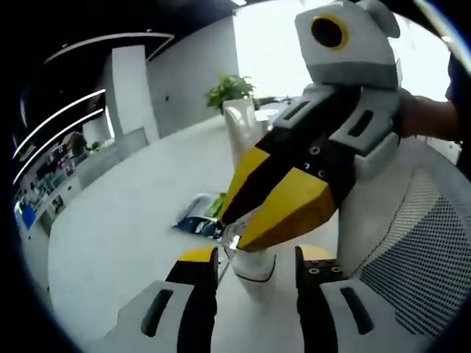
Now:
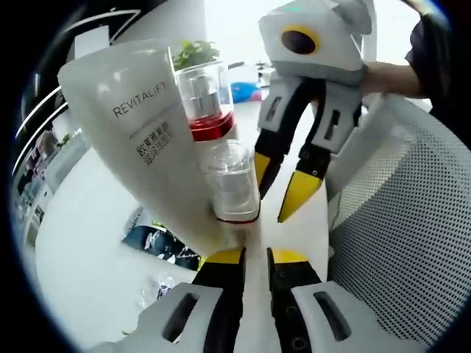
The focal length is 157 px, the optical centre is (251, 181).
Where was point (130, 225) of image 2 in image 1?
[184, 215]
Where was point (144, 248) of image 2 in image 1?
[195, 232]
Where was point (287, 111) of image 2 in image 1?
moved
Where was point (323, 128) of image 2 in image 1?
moved
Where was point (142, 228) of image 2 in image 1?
[193, 218]
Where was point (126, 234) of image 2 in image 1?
[178, 222]
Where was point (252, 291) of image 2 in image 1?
[281, 261]
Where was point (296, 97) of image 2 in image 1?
moved
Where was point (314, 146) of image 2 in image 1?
moved
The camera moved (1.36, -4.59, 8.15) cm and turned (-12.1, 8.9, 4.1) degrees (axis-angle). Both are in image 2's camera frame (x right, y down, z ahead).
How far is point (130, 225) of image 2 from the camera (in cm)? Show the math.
Same point in image 1: (184, 215)
Lens distortion: too large to triangulate
Estimated depth: about 18.1 cm
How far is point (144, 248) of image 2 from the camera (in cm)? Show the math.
Same point in image 1: (195, 232)
Lens distortion: too large to triangulate
Estimated depth: about 15.6 cm
